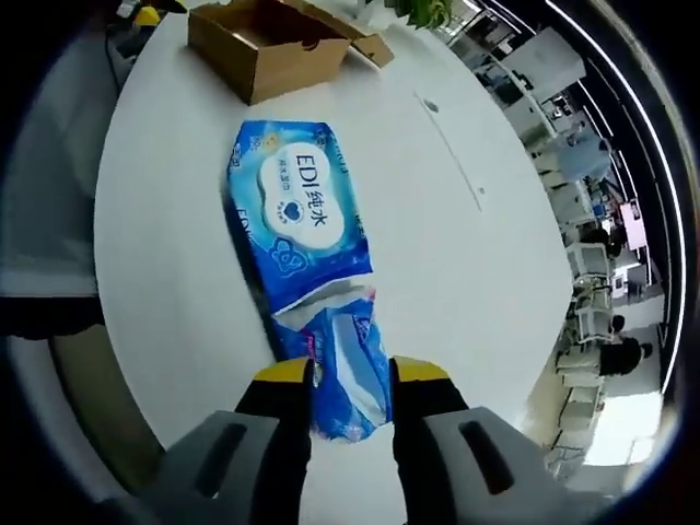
Input: is the point at (502,296) more distant from the lens than the point at (416,311)
Output: yes
Input: What's the range from the camera to the point at (529,329)? In m, please. No need to be exact. Digits only.
Output: 0.38
Input: What is the depth value of the point at (446,384)? In m, please. No need to be exact. Digits only.
Output: 0.08
Input: The point at (384,156) vs the point at (209,202): is the first one nearer the camera?
Output: no
